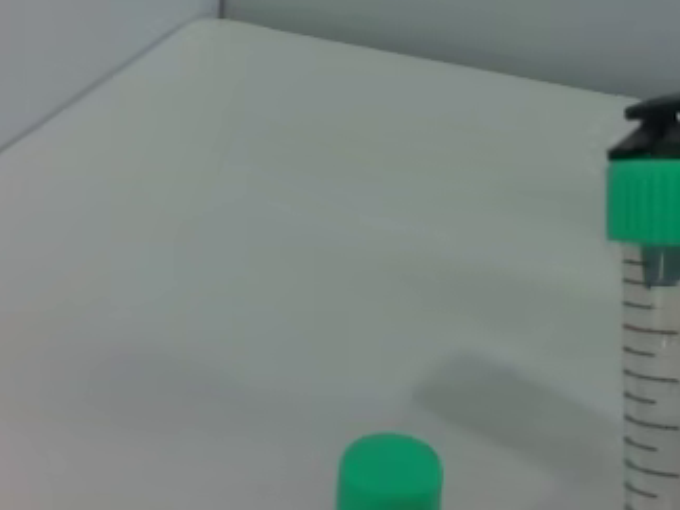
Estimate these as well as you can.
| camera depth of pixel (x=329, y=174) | 24.3 in. |
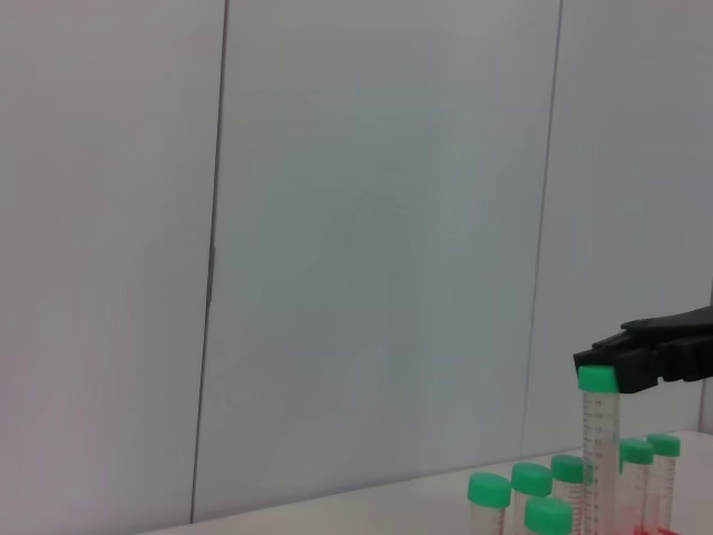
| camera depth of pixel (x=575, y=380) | 31.3 in. |
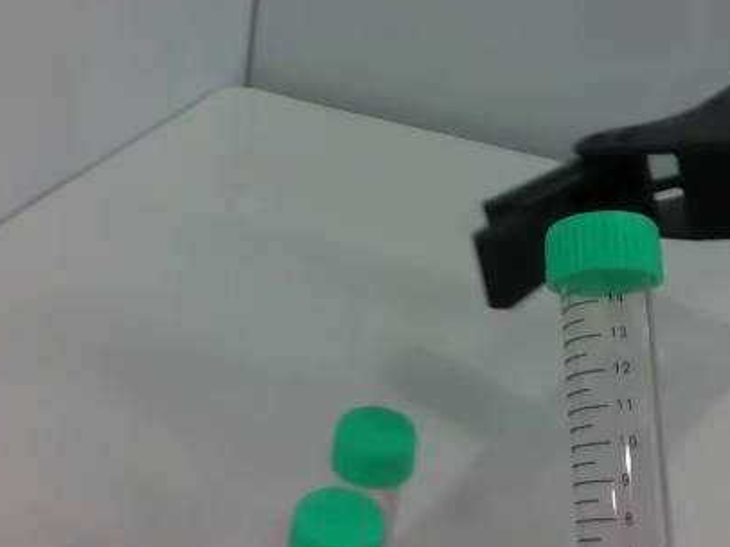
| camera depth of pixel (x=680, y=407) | 20.5 in. |
